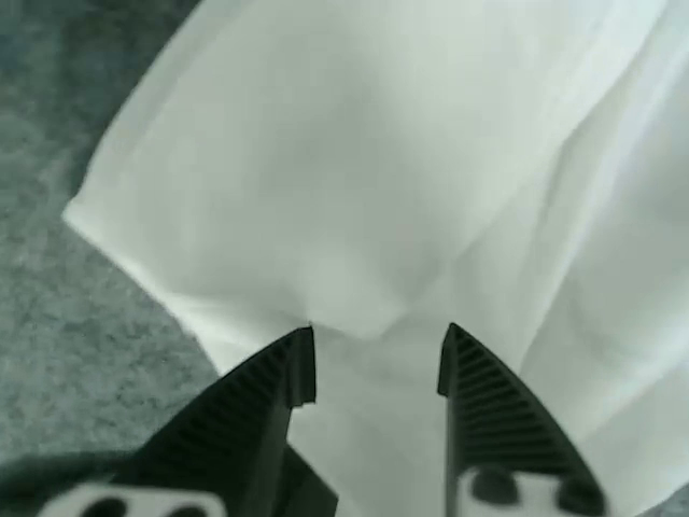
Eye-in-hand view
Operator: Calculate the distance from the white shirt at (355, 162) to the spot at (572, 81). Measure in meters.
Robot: Estimated: 0.060 meters.
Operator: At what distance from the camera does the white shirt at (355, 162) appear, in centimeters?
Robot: I'd estimate 13.4 centimeters.
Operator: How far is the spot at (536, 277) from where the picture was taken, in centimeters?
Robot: 15.4 centimeters.
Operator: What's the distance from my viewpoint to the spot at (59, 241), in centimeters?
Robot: Approximately 13.8 centimeters.
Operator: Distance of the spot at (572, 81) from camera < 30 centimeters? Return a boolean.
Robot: True
